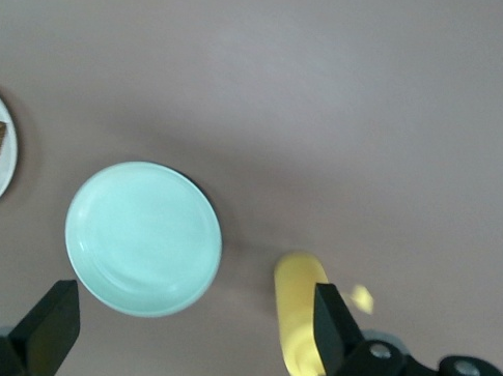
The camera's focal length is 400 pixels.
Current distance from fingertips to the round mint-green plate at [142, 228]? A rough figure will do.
37 cm

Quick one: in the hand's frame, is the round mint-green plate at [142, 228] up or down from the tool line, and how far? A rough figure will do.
9 cm down

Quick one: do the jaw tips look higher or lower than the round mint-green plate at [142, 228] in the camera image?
Lower

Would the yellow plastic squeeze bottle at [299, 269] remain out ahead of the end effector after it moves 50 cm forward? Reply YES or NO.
NO

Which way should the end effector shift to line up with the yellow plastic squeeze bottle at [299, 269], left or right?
Right

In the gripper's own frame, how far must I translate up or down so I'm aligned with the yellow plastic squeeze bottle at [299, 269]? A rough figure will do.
12 cm down

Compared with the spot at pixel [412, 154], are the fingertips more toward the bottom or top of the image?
Bottom

